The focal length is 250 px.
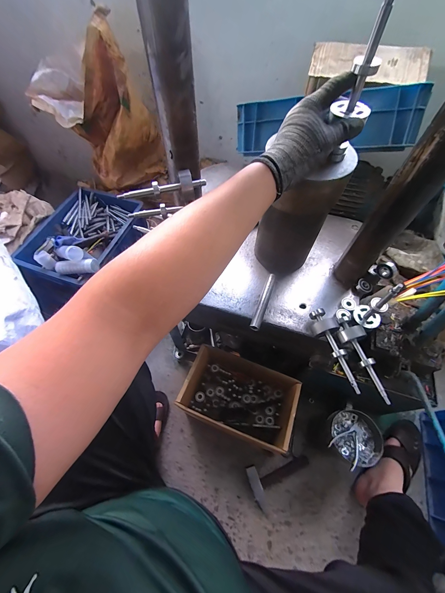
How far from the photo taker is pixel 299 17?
0.70 metres

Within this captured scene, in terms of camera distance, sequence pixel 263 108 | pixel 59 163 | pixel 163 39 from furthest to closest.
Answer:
pixel 59 163
pixel 263 108
pixel 163 39

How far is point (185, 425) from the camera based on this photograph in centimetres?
82.2

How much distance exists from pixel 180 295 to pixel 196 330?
2.163 feet

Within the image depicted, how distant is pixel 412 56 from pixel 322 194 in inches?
18.94

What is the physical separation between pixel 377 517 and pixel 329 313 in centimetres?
43.7

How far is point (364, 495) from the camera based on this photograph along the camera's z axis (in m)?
0.68

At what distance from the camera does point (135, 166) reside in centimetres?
102.4

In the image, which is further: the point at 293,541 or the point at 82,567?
the point at 293,541

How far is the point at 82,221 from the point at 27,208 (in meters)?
0.18

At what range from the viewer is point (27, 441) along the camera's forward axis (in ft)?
0.54

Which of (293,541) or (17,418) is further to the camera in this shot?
(293,541)

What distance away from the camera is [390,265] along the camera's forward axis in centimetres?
52.1

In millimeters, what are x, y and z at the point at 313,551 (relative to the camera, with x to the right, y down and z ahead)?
(247, 695, 670)

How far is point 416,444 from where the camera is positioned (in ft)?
2.60

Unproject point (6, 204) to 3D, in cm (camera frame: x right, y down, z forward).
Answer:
(-77.2, -32.8, 88.0)

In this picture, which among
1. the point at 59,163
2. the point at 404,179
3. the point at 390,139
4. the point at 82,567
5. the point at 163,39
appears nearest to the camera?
the point at 82,567

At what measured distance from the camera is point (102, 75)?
0.80 meters

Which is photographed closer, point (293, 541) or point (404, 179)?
point (404, 179)

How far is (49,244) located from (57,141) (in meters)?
0.88

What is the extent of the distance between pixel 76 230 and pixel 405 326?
1117 millimetres

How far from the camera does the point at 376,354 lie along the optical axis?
23.52 inches

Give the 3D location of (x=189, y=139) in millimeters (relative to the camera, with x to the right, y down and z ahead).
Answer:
(-59, -276, 432)
